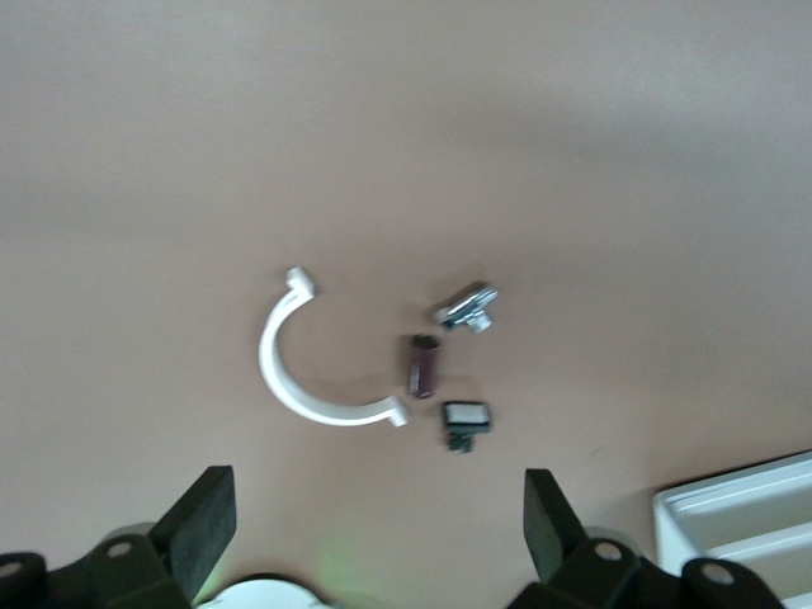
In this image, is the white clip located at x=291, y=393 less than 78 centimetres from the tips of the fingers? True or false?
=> True.
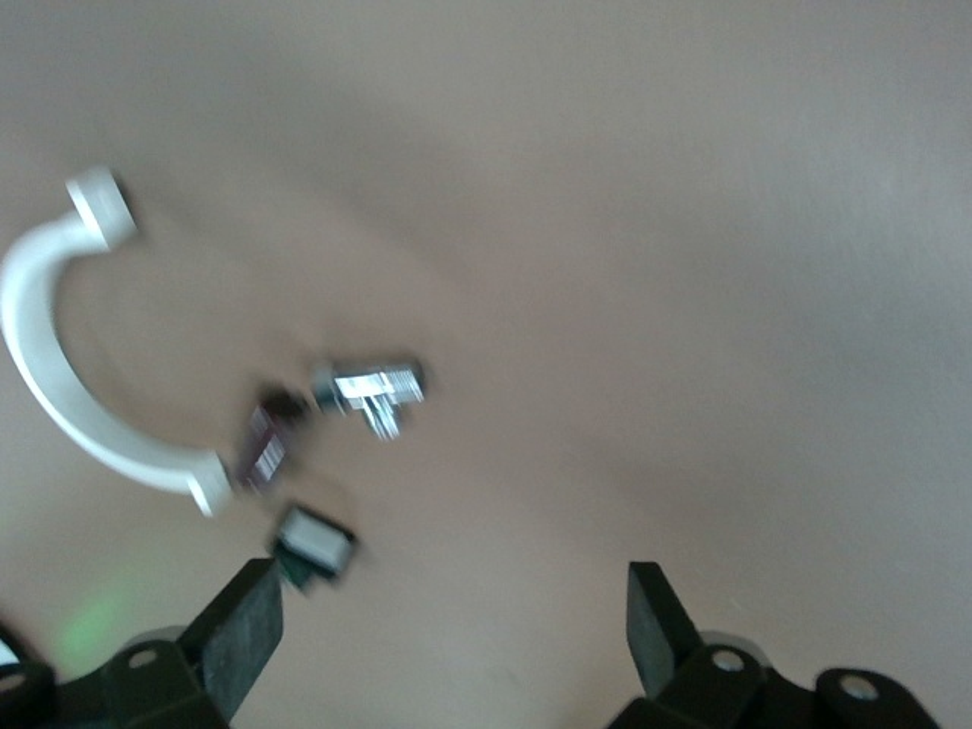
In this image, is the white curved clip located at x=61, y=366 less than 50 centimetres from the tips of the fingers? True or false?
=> True.
